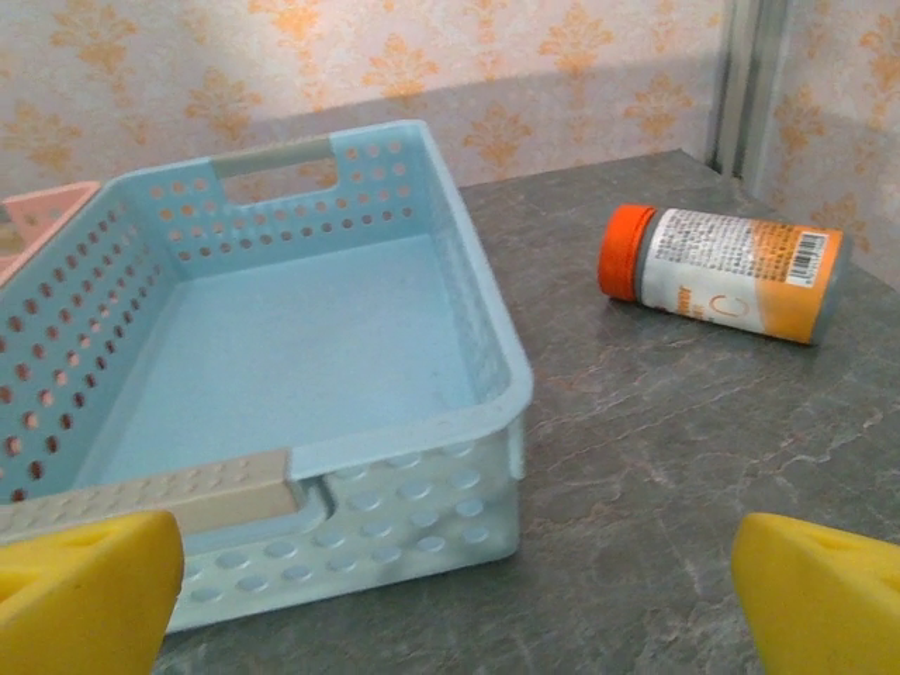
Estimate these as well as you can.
Prompt: What is the separation between the fingertips and the blue basket @ column 296, row 373?
Options: 0.126 m | 0.041 m | 0.072 m | 0.222 m
Response: 0.222 m

Prompt: gripper has to go left to reach the small bottle?
Options: Yes | No
Response: No

Prompt: how far is the small bottle in front of gripper along the direction its pointing
Options: 0.167 m | 0.276 m
Response: 0.167 m

Prompt: Tool tip moves 0.2 m along its heading. Still short of the pink basket @ column 38, row 214 afterwards?
Options: Yes | No
Response: Yes

